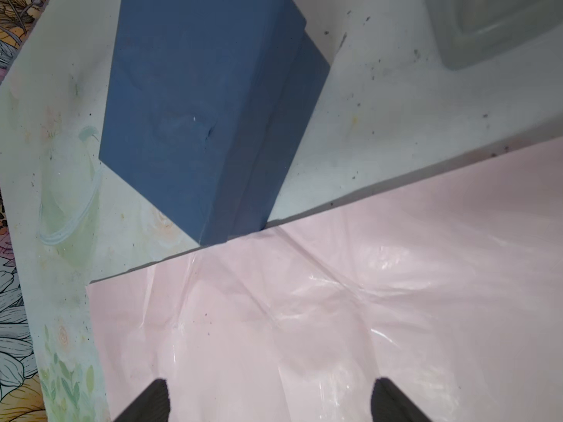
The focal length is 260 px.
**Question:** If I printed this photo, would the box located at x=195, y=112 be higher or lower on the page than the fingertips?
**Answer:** higher

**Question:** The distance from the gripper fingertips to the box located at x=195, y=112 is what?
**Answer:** approx 14.5 cm

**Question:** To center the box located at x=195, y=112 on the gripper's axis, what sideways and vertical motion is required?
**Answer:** left 4.3 cm; up 8.4 cm

